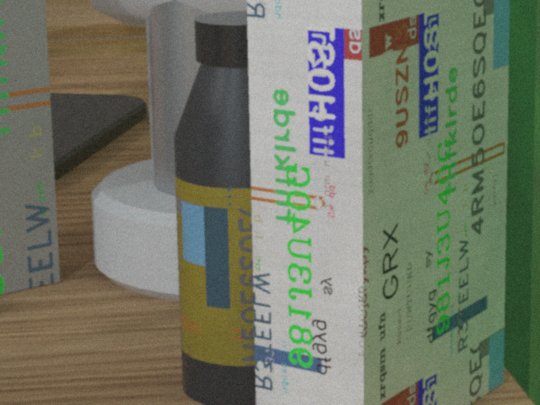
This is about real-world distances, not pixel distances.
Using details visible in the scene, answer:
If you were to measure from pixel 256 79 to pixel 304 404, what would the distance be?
97 millimetres

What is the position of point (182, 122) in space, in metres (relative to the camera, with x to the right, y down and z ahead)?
(-0.028, -0.025, 0.547)

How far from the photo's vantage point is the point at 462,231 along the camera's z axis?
1.747 ft

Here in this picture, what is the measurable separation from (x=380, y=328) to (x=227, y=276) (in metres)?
0.067

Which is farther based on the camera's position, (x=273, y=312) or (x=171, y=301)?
(x=171, y=301)

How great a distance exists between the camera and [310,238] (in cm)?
49.1

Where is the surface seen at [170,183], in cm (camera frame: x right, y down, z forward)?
(-4.0, -0.8, 68.5)

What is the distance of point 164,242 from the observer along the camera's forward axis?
2.158 ft

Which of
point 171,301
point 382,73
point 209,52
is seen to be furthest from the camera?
point 171,301

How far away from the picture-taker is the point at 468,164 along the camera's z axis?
0.530m

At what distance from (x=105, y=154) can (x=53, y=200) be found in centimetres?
23.2

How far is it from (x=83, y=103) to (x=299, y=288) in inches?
20.53

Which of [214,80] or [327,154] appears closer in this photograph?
[327,154]

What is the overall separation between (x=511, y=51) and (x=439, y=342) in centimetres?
141.9

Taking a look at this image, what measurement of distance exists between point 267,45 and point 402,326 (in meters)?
0.093

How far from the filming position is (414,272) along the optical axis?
509 mm

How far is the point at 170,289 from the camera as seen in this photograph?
0.661 meters

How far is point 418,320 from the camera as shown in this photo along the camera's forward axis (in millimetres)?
515

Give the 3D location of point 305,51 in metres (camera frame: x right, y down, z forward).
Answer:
(0.010, -0.042, 0.478)

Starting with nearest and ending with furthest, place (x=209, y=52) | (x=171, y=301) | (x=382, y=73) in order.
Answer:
(x=382, y=73), (x=209, y=52), (x=171, y=301)

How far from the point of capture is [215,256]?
1.781 ft

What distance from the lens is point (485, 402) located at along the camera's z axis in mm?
556
